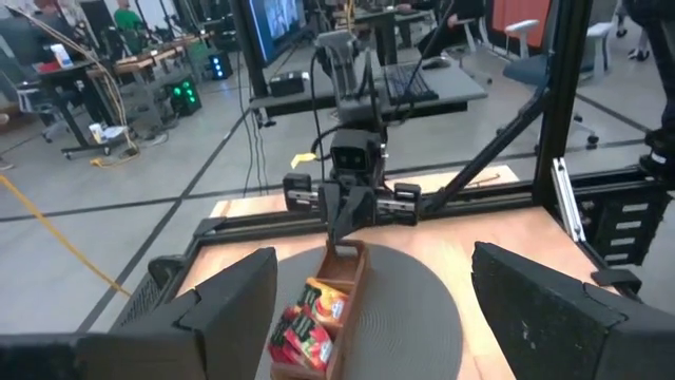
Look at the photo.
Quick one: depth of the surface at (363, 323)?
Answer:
Close to 50.8 cm.
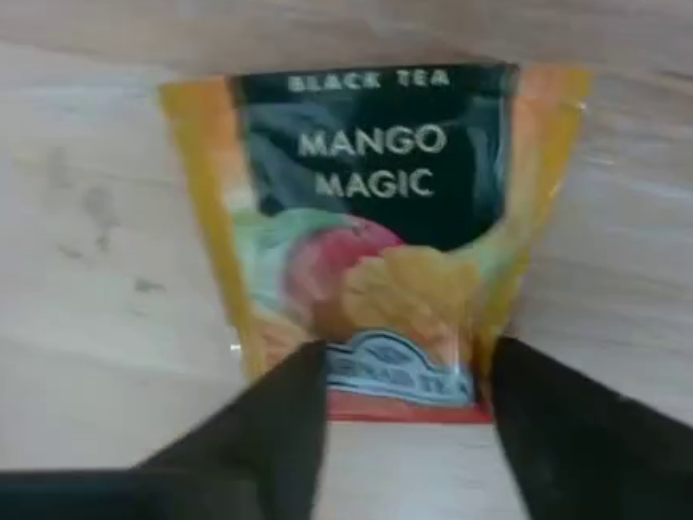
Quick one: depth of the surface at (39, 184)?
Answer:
Close to 8.8 cm.
